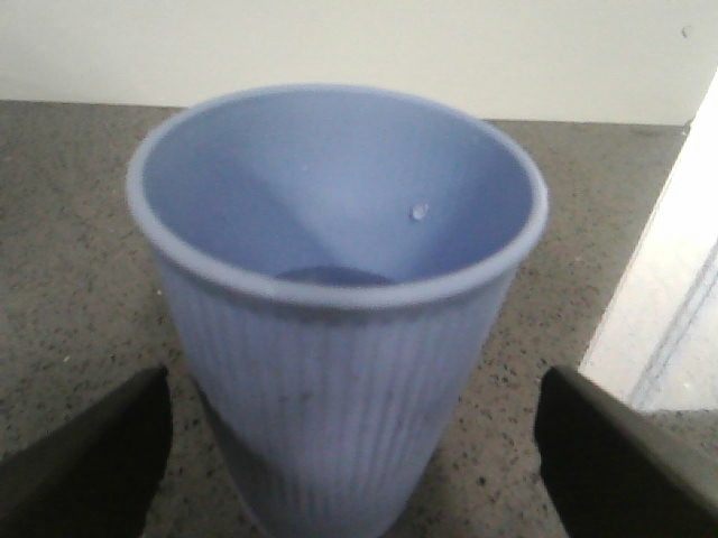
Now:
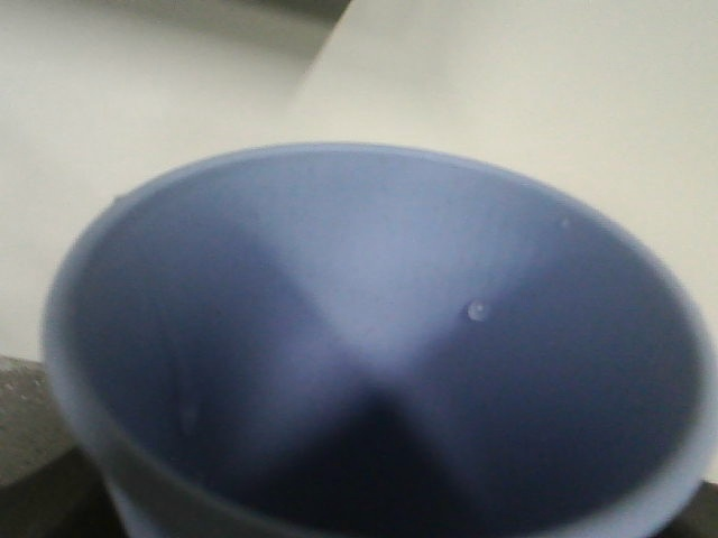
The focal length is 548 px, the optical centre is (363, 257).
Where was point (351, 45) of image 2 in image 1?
out of view
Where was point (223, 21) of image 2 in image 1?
out of view
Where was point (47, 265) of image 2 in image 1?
out of view
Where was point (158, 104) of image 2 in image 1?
out of view
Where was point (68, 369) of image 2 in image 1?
moved
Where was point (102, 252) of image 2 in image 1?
moved
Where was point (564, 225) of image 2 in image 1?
moved
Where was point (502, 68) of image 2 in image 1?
out of view
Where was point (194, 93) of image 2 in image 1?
out of view
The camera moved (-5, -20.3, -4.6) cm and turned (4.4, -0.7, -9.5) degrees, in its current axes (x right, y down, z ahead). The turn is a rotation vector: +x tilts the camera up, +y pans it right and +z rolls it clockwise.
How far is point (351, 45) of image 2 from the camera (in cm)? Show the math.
Match in image 1: out of view, so can't triangulate
Depth by eye ≈ 29.3 cm
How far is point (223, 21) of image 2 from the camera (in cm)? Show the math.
Match in image 1: out of view, so can't triangulate
Depth by eye ≈ 28.7 cm
